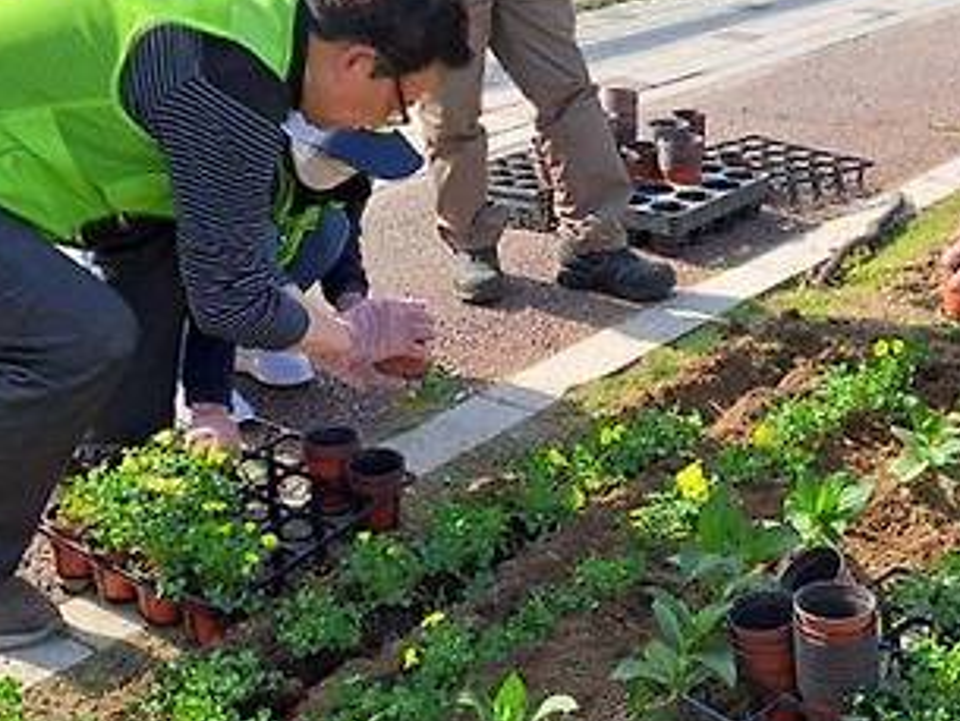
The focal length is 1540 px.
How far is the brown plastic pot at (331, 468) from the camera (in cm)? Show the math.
Opposite edges: (331, 424), (331, 512)
Physical size ≈ 17.8 cm
Size in the image = 512 − 424 = 88 px
Distance from the camera = focal length × physical size / size in the image = 1540 × 17.8 / 88 = 311.5 cm
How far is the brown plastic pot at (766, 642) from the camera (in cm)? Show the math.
Opposite edges: (759, 588), (764, 695)
Physical size ≈ 17.1 cm
Size in the image = √((764 − 759)² + (695 − 588)²) = 107 px
Distance from the camera = focal length × physical size / size in the image = 1540 × 17.1 / 107 = 246.1 cm
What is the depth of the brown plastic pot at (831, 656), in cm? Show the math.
Opposite edges: (832, 579), (840, 716)
Physical size ≈ 20.9 cm
Size in the image = √((840 − 832)² + (716 − 579)²) = 137 px
Distance from the camera = focal length × physical size / size in the image = 1540 × 20.9 / 137 = 234.9 cm
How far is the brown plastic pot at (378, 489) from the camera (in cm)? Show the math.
Opposite edges: (378, 446), (378, 533)
Physical size ≈ 17.2 cm
Size in the image = 533 − 446 = 87 px
Distance from the camera = focal length × physical size / size in the image = 1540 × 17.2 / 87 = 304.5 cm
